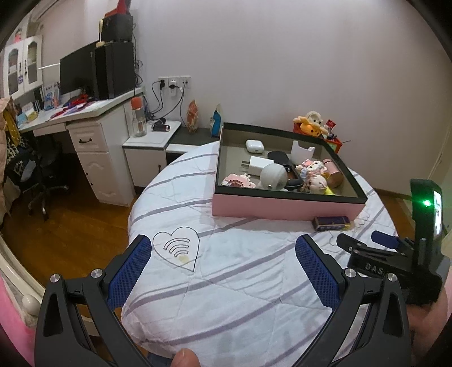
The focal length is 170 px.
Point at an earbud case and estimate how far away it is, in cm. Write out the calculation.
Pixel: (254, 146)
Endpoints: (245, 146), (264, 147)
Size in pixels = sqrt((264 - 245)^2 + (147 - 146)^2) = 19 px
Actual size: about 4.5 cm
Distance = focal length * actual size / size in pixels = 170 * 4.5 / 19 = 40.3 cm
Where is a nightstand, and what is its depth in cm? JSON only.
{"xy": [152, 138], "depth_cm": 101.7}
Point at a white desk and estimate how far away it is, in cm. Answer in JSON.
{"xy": [85, 115], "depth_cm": 66.0}
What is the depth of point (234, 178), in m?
0.29
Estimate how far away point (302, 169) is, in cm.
31.5
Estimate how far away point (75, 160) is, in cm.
151.0
